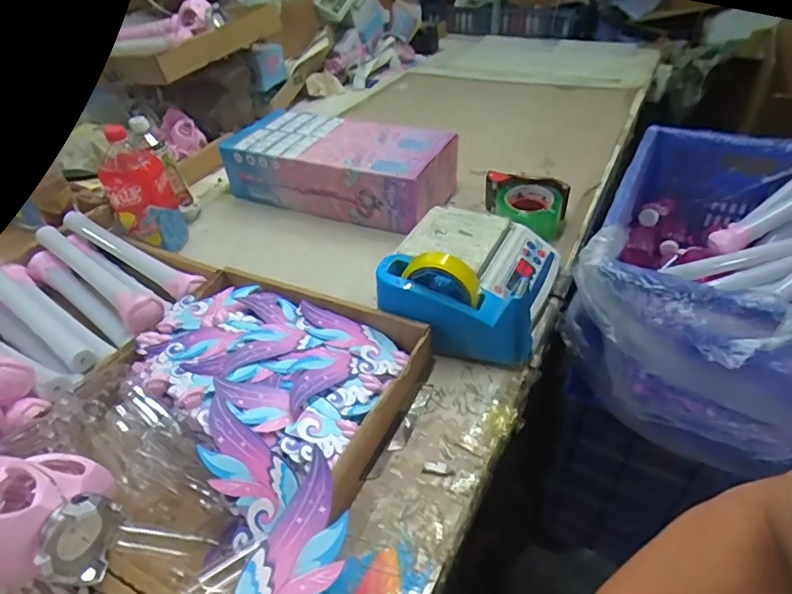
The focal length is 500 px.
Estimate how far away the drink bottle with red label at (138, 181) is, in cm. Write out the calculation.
Edge pixels: (112, 125), (176, 252)
True size ≈ 23.4 cm
Size in the image = √((176 - 112)² + (252 - 125)²) = 142 px
Depth = focal length · true size / size in the image = 500 · 23.4 / 142 = 82.4 cm
